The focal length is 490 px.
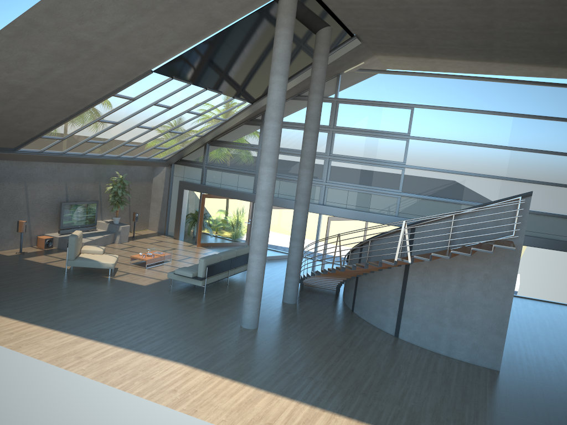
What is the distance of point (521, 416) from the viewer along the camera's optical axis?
801 cm

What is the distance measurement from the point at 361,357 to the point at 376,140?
25.9 feet

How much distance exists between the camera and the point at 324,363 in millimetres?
9164

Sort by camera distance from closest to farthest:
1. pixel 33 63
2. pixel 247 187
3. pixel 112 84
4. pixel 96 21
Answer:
pixel 96 21 < pixel 33 63 < pixel 112 84 < pixel 247 187

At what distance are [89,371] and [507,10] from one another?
10.2 meters

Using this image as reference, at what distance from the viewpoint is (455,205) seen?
15.0 metres

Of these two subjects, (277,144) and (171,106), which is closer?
(277,144)

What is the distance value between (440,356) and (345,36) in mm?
8171

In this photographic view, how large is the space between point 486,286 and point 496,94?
713 centimetres

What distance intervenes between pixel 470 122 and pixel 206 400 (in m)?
11.4

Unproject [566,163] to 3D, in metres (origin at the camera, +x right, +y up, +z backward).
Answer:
(8.17, 1.41, -14.17)

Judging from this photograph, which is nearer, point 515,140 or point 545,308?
point 515,140

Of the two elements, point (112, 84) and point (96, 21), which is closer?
point (96, 21)

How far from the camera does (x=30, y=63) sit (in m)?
9.05

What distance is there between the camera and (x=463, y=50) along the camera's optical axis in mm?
13276

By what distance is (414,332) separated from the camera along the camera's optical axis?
1072 centimetres

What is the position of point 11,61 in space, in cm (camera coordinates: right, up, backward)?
(-486, 270, -877)

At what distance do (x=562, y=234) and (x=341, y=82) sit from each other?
318 inches

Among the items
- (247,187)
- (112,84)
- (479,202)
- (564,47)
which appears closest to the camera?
(112,84)

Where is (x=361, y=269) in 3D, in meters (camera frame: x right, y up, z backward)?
(1.68, -1.24, -10.62)

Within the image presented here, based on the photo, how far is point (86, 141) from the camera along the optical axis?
13.8 m

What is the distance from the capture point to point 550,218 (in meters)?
14.4

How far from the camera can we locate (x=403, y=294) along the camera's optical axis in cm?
1094
